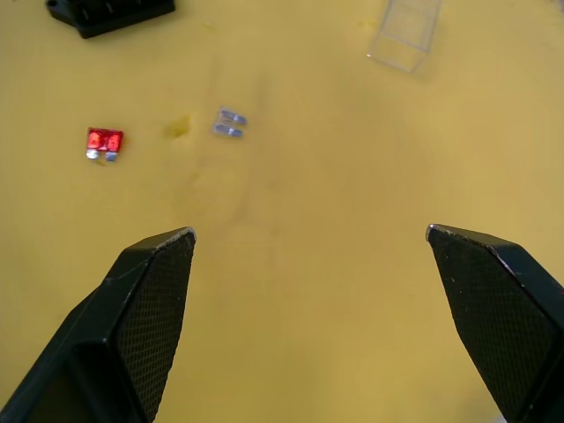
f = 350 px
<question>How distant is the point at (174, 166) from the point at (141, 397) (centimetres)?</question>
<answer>14.3 centimeters</answer>
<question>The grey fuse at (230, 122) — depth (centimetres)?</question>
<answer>20.5 centimeters</answer>
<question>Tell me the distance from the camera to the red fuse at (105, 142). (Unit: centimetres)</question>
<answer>18.9 centimeters</answer>
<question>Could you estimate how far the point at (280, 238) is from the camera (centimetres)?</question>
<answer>18.2 centimeters</answer>
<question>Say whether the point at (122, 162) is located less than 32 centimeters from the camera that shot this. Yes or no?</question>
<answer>Yes</answer>
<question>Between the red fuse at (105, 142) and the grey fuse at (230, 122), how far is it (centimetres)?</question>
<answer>7.0 centimeters</answer>
